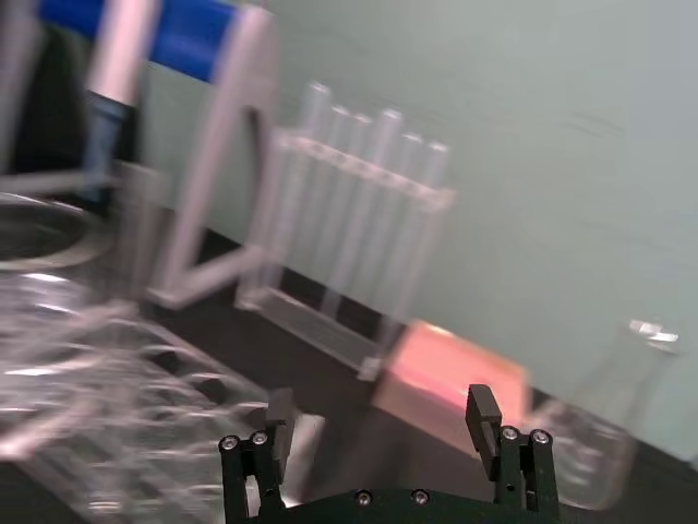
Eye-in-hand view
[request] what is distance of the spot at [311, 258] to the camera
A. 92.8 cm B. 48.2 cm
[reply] A
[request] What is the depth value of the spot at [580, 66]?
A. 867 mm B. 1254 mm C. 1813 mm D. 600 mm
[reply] D
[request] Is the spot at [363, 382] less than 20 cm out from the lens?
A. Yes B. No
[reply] B
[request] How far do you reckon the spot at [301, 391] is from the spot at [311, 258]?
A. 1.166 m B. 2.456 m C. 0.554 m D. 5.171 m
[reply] C
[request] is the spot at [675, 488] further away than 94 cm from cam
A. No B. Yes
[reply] A
